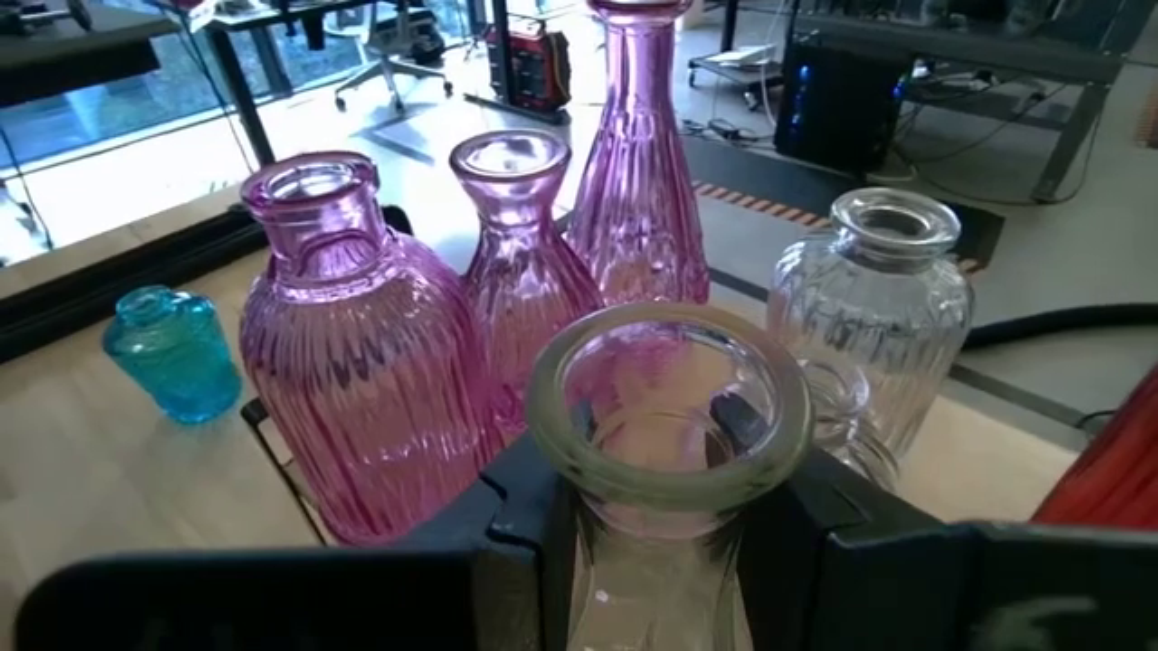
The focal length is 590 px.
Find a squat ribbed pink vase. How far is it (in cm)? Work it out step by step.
Pixel: (359, 389)
Edge pixels: (255, 387), (466, 287)
Size in the image = √((466 - 255)² + (387 - 287)²) = 233 px
Actual size ≈ 5.9 cm
Distance = focal length × actual size / size in the image = 590 × 5.9 / 233 = 14.9 cm
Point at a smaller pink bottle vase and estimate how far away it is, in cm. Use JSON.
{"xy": [520, 263], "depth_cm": 18.8}
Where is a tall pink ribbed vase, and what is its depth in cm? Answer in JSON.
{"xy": [637, 154], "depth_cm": 21.9}
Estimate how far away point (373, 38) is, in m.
3.19
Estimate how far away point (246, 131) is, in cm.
224.0
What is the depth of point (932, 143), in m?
2.80
